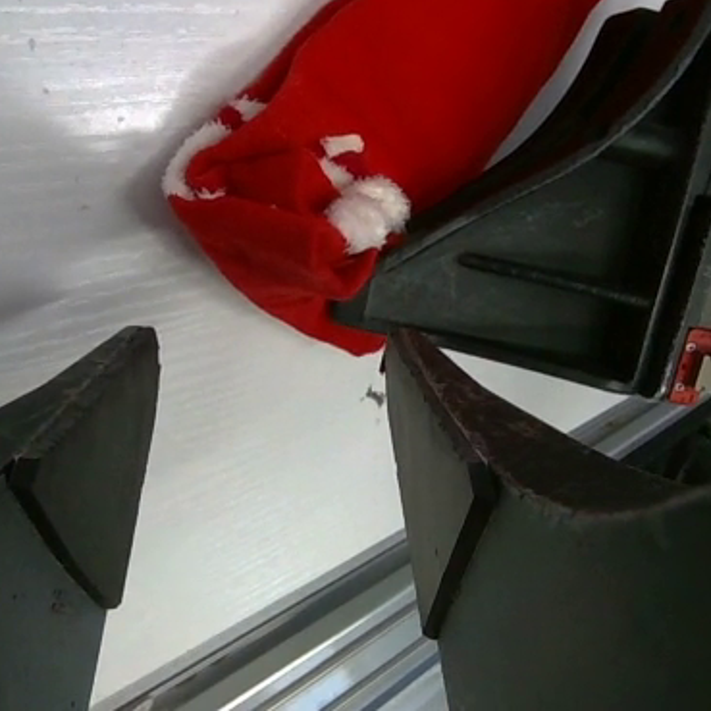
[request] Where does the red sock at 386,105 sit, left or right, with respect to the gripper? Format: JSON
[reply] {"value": "right"}
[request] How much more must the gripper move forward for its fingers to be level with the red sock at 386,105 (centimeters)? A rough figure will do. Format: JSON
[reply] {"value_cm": 7}
